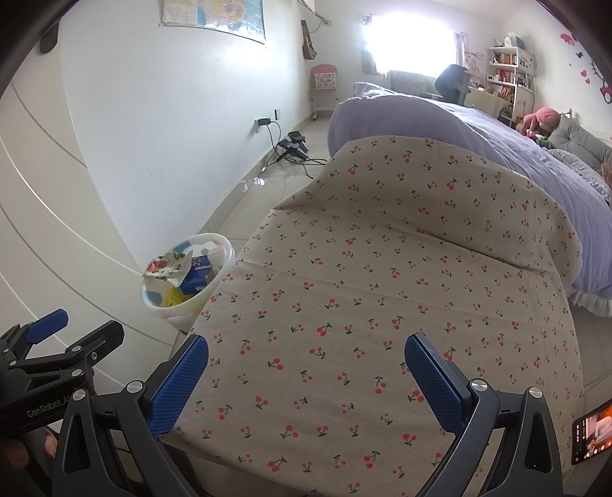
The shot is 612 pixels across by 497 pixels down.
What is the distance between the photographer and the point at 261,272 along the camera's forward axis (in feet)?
1.074

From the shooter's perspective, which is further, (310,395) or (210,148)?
(210,148)

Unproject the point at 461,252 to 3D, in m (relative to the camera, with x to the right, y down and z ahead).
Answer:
(0.245, -0.025, 0.317)

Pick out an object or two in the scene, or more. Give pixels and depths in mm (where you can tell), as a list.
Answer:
- bright window [409, 41]
- lilac cover [477, 138]: 270 mm

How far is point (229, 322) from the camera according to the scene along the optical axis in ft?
0.898

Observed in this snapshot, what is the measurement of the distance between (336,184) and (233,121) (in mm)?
923

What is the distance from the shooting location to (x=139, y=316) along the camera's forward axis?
45.5 centimetres

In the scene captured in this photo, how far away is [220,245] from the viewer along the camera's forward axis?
16.23 inches

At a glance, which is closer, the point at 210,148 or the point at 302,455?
the point at 302,455

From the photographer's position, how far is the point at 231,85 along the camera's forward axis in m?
0.840

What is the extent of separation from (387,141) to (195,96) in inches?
31.16

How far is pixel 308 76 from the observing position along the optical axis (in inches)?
86.22

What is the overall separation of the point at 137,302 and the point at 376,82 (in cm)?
317.3

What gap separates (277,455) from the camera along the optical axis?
167mm

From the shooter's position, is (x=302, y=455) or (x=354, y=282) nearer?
(x=302, y=455)

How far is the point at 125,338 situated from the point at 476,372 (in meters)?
0.639

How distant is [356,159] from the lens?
32.8 centimetres

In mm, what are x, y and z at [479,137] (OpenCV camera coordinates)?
(289, -222, 271)
